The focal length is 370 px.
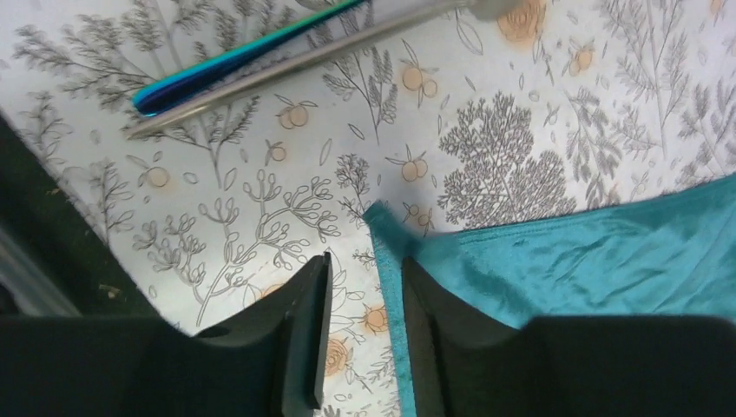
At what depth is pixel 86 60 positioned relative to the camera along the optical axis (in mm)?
147

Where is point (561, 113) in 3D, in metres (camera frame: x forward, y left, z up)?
(0.219, -0.113, 0.059)

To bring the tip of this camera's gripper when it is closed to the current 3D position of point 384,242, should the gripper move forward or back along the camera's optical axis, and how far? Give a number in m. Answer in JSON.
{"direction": "forward", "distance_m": 0.060}

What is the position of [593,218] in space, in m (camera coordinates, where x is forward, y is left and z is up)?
(0.251, -0.151, -0.004)

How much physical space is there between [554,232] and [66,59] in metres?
0.271

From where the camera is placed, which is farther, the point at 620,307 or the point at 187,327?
the point at 620,307

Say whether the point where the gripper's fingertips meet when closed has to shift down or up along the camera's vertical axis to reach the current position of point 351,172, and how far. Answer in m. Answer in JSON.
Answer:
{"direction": "up", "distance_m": 0.039}

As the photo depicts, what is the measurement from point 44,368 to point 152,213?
0.523ft

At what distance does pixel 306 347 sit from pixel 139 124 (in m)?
0.126

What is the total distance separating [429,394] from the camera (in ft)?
0.283

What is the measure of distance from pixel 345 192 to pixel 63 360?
0.166 metres

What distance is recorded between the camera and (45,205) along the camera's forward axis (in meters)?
0.161

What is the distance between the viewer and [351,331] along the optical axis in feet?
0.737

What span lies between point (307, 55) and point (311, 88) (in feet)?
0.047

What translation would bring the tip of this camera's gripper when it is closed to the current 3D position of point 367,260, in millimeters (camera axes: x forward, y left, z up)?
(63, -1, -8)

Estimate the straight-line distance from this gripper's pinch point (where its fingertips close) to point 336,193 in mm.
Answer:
55

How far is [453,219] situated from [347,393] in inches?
5.14

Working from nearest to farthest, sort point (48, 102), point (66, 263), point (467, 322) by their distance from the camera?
point (467, 322) → point (48, 102) → point (66, 263)

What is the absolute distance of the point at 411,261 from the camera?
0.437ft

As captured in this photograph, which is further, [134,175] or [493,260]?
[493,260]

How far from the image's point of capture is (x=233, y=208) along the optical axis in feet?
0.597

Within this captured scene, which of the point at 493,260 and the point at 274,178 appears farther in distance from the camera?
the point at 493,260

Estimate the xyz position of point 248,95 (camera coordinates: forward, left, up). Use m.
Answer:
(0.168, 0.055, 0.053)

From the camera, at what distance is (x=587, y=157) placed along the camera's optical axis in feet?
0.769

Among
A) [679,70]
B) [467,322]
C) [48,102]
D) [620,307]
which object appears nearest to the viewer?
[467,322]

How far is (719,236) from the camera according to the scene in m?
0.298

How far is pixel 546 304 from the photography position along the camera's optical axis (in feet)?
0.869
